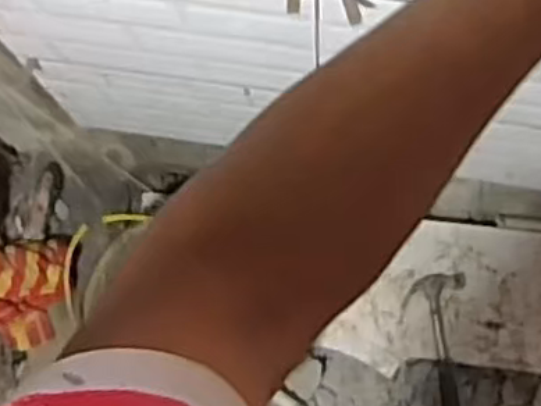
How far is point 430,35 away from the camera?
0.350m

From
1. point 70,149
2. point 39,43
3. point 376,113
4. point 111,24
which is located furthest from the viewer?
point 70,149

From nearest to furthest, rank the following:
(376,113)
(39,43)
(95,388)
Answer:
(95,388) → (376,113) → (39,43)

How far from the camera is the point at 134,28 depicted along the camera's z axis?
2.681ft

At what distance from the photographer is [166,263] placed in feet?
1.015

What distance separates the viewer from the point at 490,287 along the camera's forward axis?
1.398 metres

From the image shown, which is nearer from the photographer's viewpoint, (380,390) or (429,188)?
(429,188)

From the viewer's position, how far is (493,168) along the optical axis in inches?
43.56

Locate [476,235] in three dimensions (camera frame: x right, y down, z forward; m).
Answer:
(0.328, 0.052, 1.404)

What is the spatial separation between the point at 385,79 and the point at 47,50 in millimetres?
630

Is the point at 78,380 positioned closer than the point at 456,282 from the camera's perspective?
Yes

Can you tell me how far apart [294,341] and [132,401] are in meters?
0.091

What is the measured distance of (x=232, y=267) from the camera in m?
0.305

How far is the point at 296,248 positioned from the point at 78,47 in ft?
2.042

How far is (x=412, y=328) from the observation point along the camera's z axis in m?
1.401

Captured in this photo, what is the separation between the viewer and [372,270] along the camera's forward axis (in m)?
0.366

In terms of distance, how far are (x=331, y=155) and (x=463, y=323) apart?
112.3 centimetres

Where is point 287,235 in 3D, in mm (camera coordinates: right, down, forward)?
(6, 12, 316)

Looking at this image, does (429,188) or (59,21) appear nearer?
(429,188)

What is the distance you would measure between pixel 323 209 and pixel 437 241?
43.54 inches

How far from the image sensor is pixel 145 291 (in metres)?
0.303

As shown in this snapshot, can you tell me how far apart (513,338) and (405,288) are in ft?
0.632

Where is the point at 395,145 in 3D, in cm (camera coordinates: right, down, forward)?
(4.7, -2.2, 33.5)
